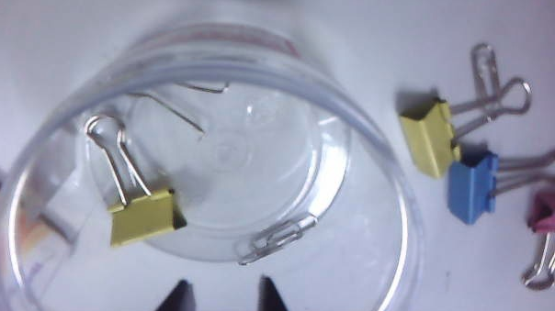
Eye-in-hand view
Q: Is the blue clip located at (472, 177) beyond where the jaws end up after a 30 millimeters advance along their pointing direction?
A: yes
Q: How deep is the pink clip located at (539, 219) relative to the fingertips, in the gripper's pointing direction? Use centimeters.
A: Depth-wise, along the approach, the pink clip located at (539, 219) lies in front of the fingers by 6.7 centimeters.
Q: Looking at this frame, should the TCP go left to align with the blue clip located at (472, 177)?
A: no
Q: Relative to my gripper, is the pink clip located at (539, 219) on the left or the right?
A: The pink clip located at (539, 219) is positioned to the gripper's right.
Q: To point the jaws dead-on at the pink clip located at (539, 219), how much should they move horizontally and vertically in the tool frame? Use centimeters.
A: The in-plane displacement from the gripper axis to the pink clip located at (539, 219) amounts to 11.9 centimeters right and 3.8 centimeters down.
